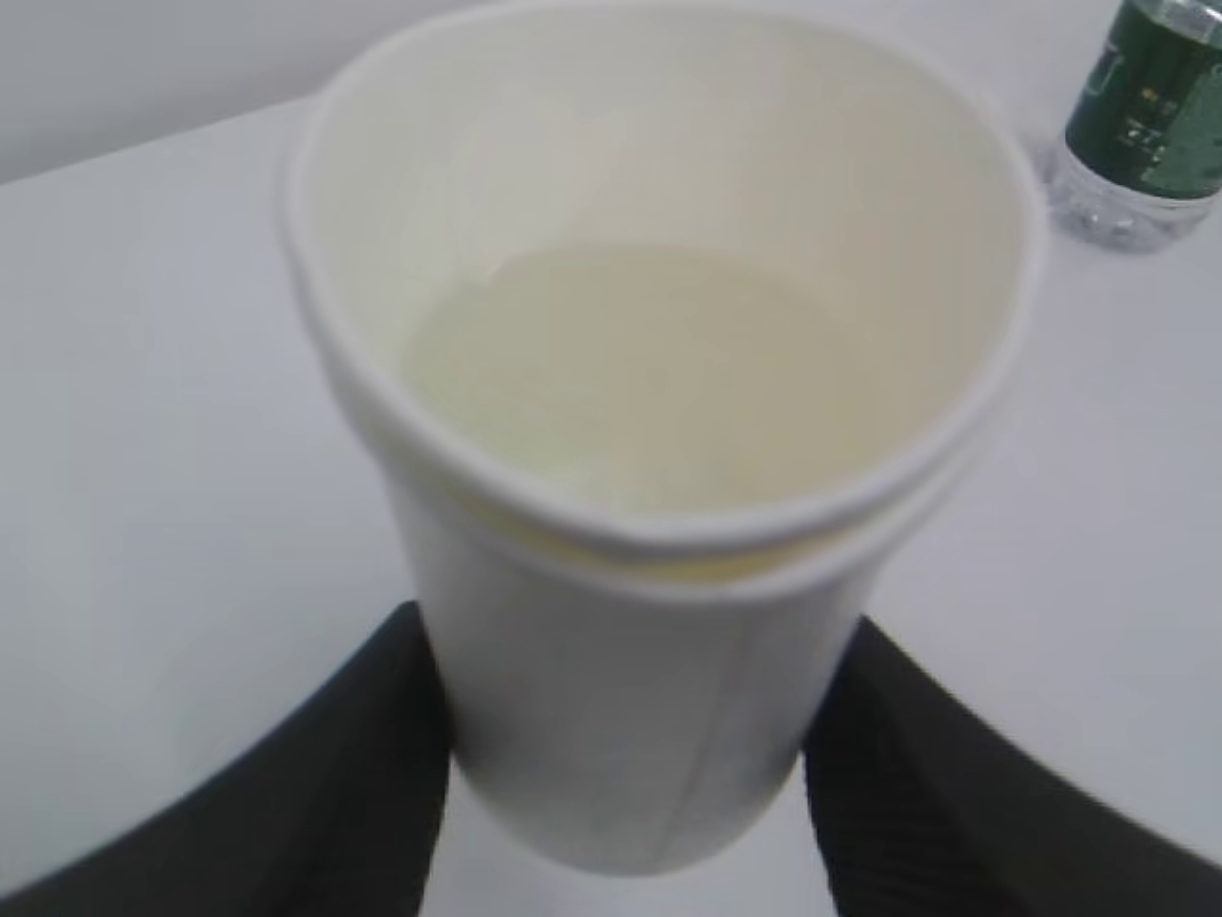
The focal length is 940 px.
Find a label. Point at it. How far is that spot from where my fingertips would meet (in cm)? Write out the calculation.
Where the fingertips would meet: at (628, 674), depth ≈ 12.0 cm
Label: at (1142, 128), depth ≈ 32.2 cm
Forward = object depth - fingertip depth = 32.2 - 12.0 = 20.2 cm
Right of the fingertips ≈ 17.8 cm
Down from the fingertips ≈ -13.3 cm
Distance = √(forward² + right² + down²) = √(20.2² + 17.8² + (-13.3)²) = 30.0 cm
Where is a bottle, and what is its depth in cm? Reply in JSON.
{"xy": [1135, 170], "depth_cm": 33.1}
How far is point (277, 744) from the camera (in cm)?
8.5
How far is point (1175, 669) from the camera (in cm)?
23.2
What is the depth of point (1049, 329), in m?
0.318
